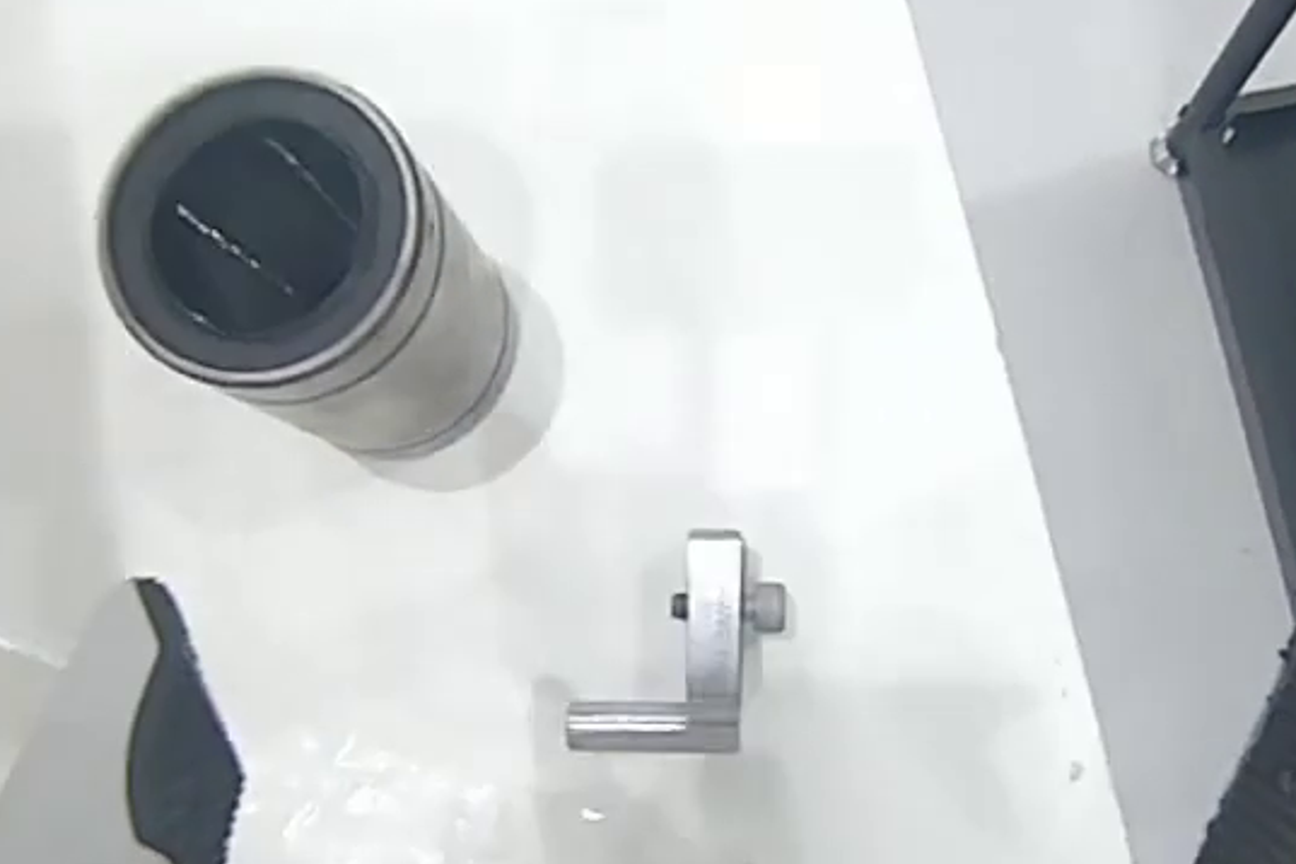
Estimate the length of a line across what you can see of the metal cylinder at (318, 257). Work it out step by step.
True size ≈ 4.8 cm
Edges: (248, 400), (388, 119)
Size in the image = sqrt((388 - 248)^2 + (400 - 119)^2) = 314 px
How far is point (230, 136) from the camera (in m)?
0.181
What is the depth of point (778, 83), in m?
0.248
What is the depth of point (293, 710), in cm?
23.5
